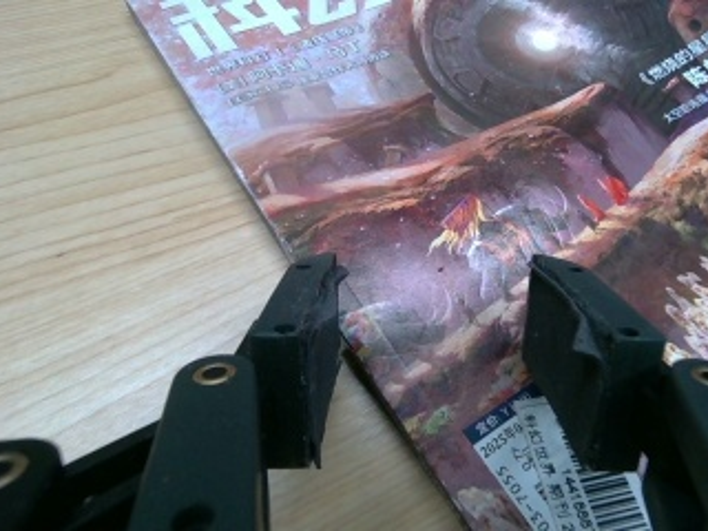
| viewer distance to pixel (346, 113) | 0.143 m |
| viewer distance to pixel (461, 363) | 0.094 m |
| viewer distance to pixel (574, 193) | 0.125 m |
| viewer distance to pixel (686, 319) | 0.099 m |
| viewer distance to pixel (328, 102) | 0.146 m |
| viewer distance to pixel (85, 40) | 0.180 m |
